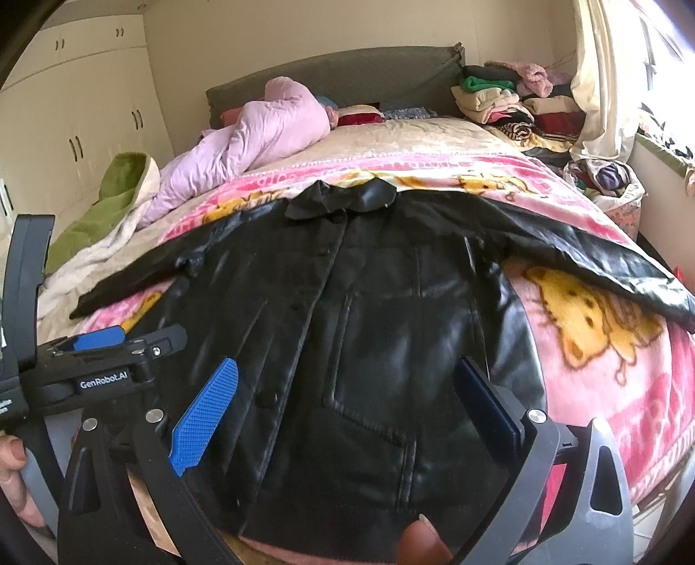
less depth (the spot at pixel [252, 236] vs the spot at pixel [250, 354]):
spot at pixel [250, 354]
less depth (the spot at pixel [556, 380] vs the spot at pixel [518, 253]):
spot at pixel [556, 380]
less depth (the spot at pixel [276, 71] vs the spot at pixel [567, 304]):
spot at pixel [567, 304]
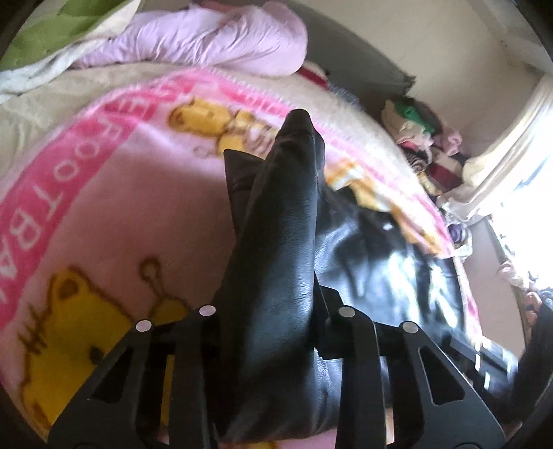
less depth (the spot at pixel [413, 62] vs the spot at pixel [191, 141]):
spot at pixel [191, 141]
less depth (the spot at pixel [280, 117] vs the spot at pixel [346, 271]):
spot at pixel [346, 271]
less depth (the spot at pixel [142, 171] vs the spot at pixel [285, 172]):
spot at pixel [285, 172]
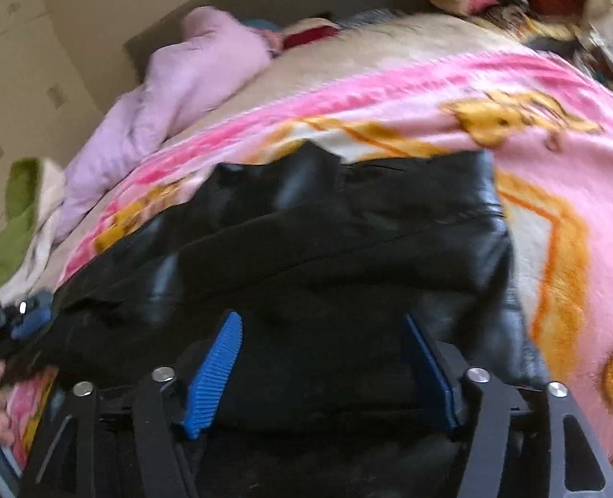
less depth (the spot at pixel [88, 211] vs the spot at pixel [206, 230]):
spot at pixel [206, 230]
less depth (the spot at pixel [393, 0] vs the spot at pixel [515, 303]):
spot at pixel [515, 303]
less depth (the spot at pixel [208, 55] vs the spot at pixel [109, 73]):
spot at pixel [208, 55]
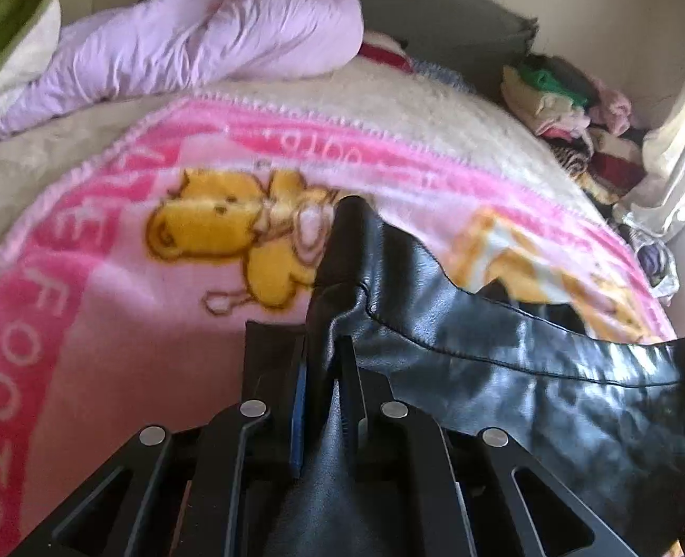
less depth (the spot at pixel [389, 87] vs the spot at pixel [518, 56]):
spot at pixel [389, 87]
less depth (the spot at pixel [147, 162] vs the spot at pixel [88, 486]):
spot at pixel [88, 486]
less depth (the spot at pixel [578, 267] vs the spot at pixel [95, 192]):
spot at pixel [95, 192]
